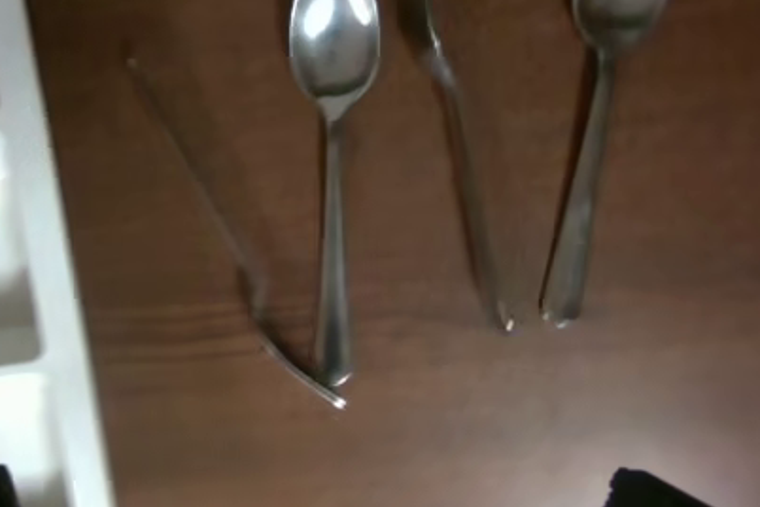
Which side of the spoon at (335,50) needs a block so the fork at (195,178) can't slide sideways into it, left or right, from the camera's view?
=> Left
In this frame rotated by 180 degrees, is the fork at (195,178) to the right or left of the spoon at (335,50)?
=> Right
